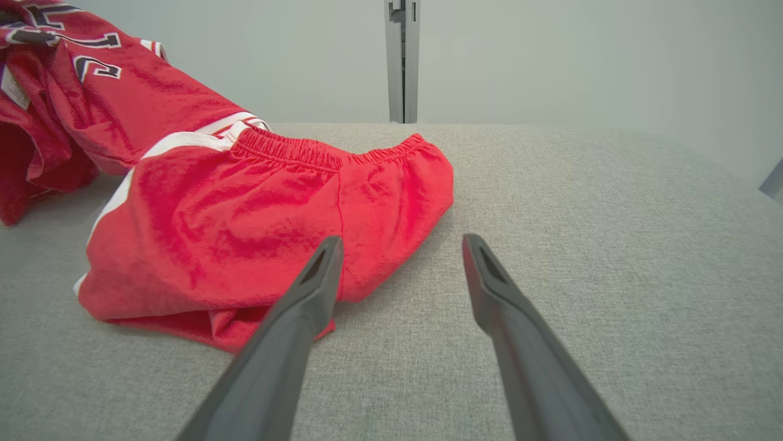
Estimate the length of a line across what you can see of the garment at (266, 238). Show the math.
Actual size: about 20.7 cm
Endpoints: (95, 226), (414, 249)
Apparent size = sqrt((414 - 95)^2 + (249 - 226)^2) = 320 px
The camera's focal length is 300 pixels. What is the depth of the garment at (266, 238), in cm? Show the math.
Depth = focal length * actual size / apparent size = 300 * 20.7 / 320 = 19.4 cm
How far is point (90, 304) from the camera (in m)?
0.181
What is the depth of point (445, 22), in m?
0.659
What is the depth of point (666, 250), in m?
0.232
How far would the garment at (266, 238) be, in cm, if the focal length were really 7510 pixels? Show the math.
Depth = focal length * actual size / apparent size = 7510 * 20.7 / 320 = 485.8 cm
